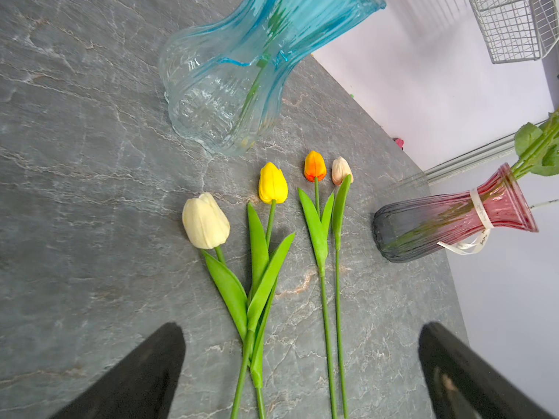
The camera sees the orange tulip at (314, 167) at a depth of 35.3 cm.
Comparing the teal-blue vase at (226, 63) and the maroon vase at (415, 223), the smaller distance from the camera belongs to the teal-blue vase.
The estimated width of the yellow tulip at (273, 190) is 3.2 cm.
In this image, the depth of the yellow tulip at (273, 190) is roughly 27.9 cm.
